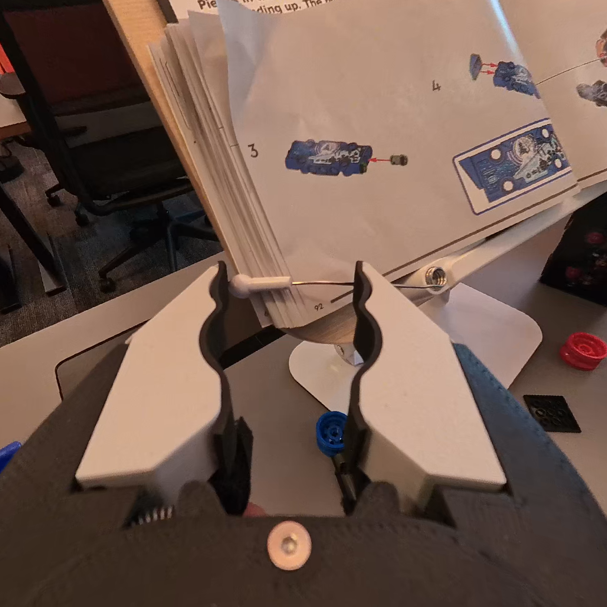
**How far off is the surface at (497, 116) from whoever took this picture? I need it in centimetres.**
Somewhere near 17.5 centimetres.

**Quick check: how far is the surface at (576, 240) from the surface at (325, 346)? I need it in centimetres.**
approx 28.1 centimetres

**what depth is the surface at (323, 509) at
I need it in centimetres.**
It's about 25.7 centimetres away.

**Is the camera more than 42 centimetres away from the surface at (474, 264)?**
No

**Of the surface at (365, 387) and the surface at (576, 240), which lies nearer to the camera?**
The surface at (365, 387), by the look of it.

